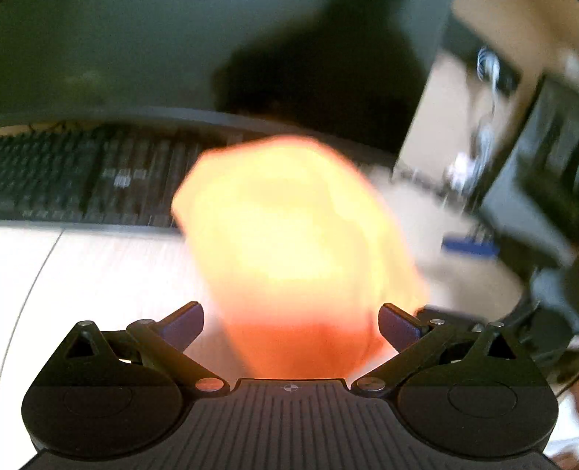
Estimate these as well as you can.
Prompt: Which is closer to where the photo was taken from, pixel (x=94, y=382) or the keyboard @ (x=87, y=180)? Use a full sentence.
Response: Of pixel (x=94, y=382) and the keyboard @ (x=87, y=180), the camera is closer to pixel (x=94, y=382).

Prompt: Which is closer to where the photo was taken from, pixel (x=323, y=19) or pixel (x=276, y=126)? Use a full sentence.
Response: Of pixel (x=323, y=19) and pixel (x=276, y=126), the camera is closer to pixel (x=323, y=19).

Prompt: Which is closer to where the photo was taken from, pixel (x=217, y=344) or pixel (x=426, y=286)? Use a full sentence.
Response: Of pixel (x=217, y=344) and pixel (x=426, y=286), the camera is closer to pixel (x=217, y=344).

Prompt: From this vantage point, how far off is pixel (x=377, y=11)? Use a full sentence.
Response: Pixel (x=377, y=11) has a depth from the camera of 191 millimetres.

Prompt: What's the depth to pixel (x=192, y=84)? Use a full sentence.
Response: Relative to the camera, pixel (x=192, y=84) sits at a depth of 220 millimetres.

